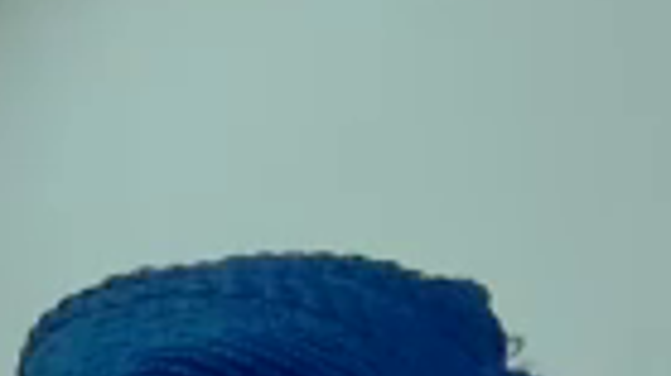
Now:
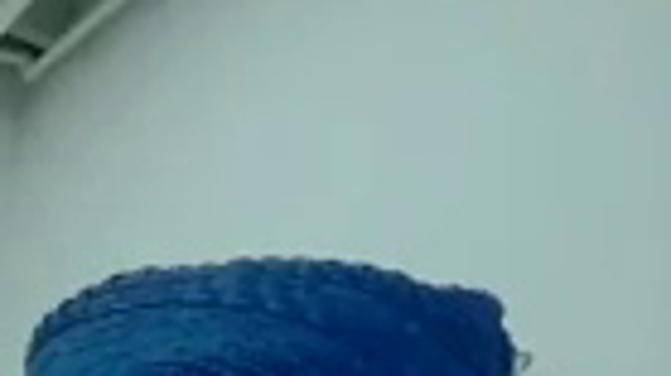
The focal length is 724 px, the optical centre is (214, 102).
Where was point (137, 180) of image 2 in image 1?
[44, 61]
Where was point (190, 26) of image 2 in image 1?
out of view
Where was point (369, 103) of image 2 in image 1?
out of view
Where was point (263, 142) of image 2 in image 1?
[167, 18]
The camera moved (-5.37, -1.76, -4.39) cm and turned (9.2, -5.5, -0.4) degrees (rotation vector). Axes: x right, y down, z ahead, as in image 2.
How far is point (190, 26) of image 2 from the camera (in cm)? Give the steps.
In image 1: out of view, so can't triangulate
Estimated depth ≈ 188.4 cm
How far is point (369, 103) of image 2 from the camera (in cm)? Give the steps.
In image 1: out of view, so can't triangulate
Estimated depth ≈ 125.7 cm
